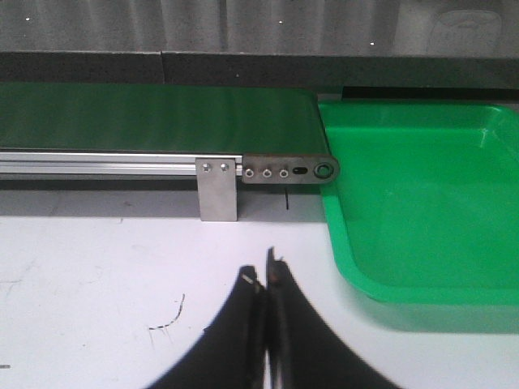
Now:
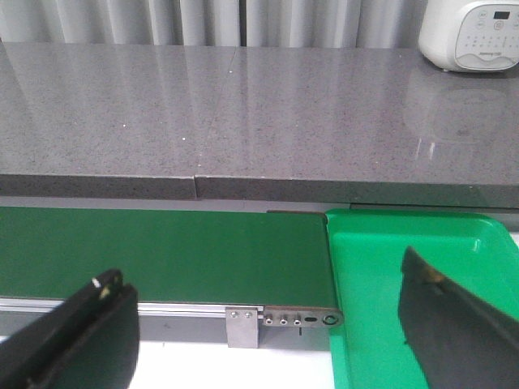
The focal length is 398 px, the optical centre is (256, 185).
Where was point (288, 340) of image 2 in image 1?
[273, 214]
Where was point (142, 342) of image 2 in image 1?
[94, 218]
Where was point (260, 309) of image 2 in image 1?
[239, 159]
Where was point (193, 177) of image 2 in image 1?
[159, 53]
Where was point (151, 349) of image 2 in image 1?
[104, 225]
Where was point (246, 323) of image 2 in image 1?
[221, 181]
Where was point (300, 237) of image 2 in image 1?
[286, 103]
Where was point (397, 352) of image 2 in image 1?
[403, 221]
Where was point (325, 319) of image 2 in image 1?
[317, 170]
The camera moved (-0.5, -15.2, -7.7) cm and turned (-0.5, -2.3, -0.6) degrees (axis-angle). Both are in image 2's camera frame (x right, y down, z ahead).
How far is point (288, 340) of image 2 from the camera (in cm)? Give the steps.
In image 1: (273, 214)
Lens distortion: small
With the camera's turn undone = (273, 214) rotated by (0.5, 2.3, 0.6) degrees = (289, 211)
Parallax in y = 211 - 340 = -129 px
Pixels from centre = 211 - 185 = 26 px
Depth = (focal length * move down - pixels from centre * move ahead) / parallax = (398 * (-15.2) - 26 * (-7.7)) / (-129) = (-6049.6 - (-200.2)) / (-129) = -5849.4 / (-129) = 45.3 cm
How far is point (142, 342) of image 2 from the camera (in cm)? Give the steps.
In image 1: (94, 218)
Lens distortion: small
With the camera's turn undone = (94, 218) rotated by (0.5, 2.3, 0.6) degrees = (112, 212)
Parallax in y = 212 - 342 = -130 px
Pixels from centre = 212 - 185 = 27 px
Depth = (focal length * move down - pixels from centre * move ahead) / parallax = (398 * (-15.2) - 27 * (-7.7)) / (-130) = (-6049.6 - (-207.9)) / (-130) = -5841.7 / (-130) = 44.9 cm
